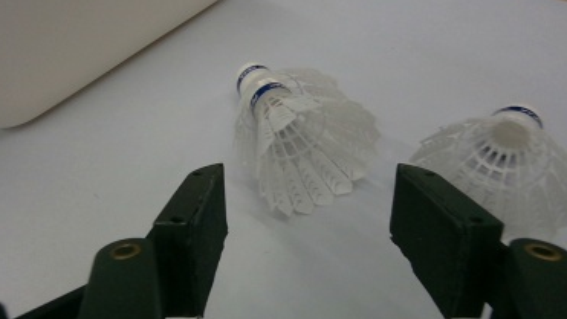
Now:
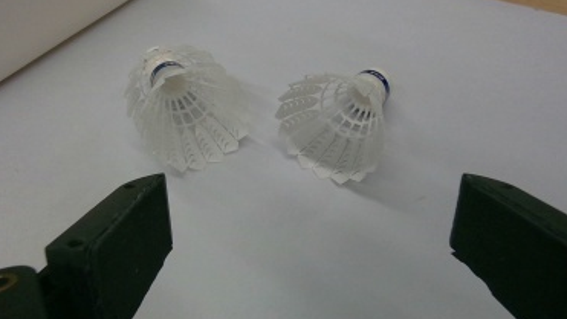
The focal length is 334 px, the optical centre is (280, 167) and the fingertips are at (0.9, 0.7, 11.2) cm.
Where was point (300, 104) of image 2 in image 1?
[436, 145]
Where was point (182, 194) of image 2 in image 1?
[286, 241]
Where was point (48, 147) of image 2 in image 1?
[129, 171]
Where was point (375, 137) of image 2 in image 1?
[530, 192]
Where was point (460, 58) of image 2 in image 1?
out of view
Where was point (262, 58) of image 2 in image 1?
[369, 83]
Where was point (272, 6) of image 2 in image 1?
[373, 22]
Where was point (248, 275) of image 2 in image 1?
out of view
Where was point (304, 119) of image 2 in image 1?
[437, 162]
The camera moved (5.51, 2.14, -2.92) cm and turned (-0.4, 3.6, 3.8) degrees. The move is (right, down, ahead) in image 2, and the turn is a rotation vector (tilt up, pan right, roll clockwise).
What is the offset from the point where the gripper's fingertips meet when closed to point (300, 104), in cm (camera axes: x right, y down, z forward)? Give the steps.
Same point in image 1: (436, 145)
Lens distortion: small
With the camera's turn undone = (436, 145) rotated by (0.4, -3.6, -3.8) degrees = (409, 134)
Shift in x = 409 - 300 = 109 px
Pixels from centre = 409 - 280 = 129 px
Depth = (focal length × move right - pixels from centre × move ahead) / shift = (334 × 5.51 - 129 × (-2.92)) / 109 = (1840.34 - (-376.68)) / 109 = 2217.02 / 109 = 20.3 cm
Right of the camera = (x - centre x) × depth / focal length = (300 - 280) × 20.3 / 334 = 1.2 cm
Down from the camera = (y - centre y) × depth / focal length = (104 - 167) × 20.3 / 334 = -3.8 cm
Offset = (right, down, depth) - fingertips = (1.2, -3.8, 20.3) - (0.9, 0.7, 11.2) = (0.3, -4.5, 9.1) cm
Would closing now pinch that exact spot? no
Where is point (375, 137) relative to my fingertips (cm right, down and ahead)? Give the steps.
Same point in image 1: (530, 192)
Lens distortion: small
With the camera's turn undone = (530, 192) rotated by (0.4, -3.6, -3.8) degrees = (500, 173)
Shift in x = 500 - 375 = 125 px
Pixels from centre = 500 - 280 = 220 px
Depth = (focal length × move right - pixels from centre × move ahead) / shift = (334 × 5.51 - 220 × (-2.92)) / 125 = (1840.34 - (-642.4)) / 125 = 2482.74 / 125 = 19.9 cm
Right of the camera = (x - centre x) × depth / focal length = (375 - 280) × 19.9 / 334 = 5.7 cm
Down from the camera = (y - centre y) × depth / focal length = (137 - 167) × 19.9 / 334 = -1.8 cm
Offset = (right, down, depth) - fingertips = (5.7, -1.8, 19.9) - (0.9, 0.7, 11.2) = (4.8, -2.5, 8.7) cm
Would closing now pinch that exact spot? no
